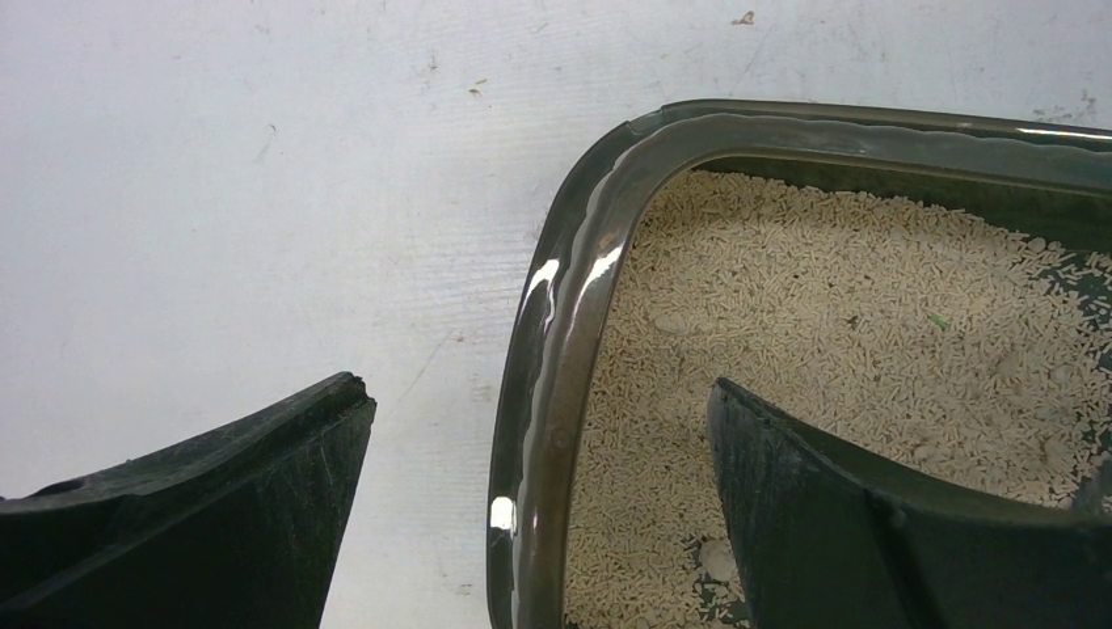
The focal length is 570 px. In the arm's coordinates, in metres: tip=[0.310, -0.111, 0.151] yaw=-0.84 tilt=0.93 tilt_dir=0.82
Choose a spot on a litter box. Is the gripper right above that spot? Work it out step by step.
Litter box: at (1012, 171)
Going straight down, the gripper lands at: (547, 379)
Error right in the image ≈ 0.146 m
Error up in the image ≈ 0.067 m
Image right, in the arm's axes = (cos(yaw), sin(yaw)) = (cos(-0.84), sin(-0.84)) = (0.667, -0.745)
Image up, in the arm's axes = (-sin(yaw), cos(yaw)) = (0.745, 0.667)
Move = error right × image right + error up × image up = 0.146 × (0.667, -0.745) + 0.067 × (0.745, 0.667) = (0.147, -0.064) m
New position = tip + move = (0.310, -0.111) + (0.147, -0.064) = (0.457, -0.175) m
Distance to move = √(0.147² + (-0.064)²) = 0.160 m
Lined up (within 0.02 m)? 0.160 ≥ 0.02, so no
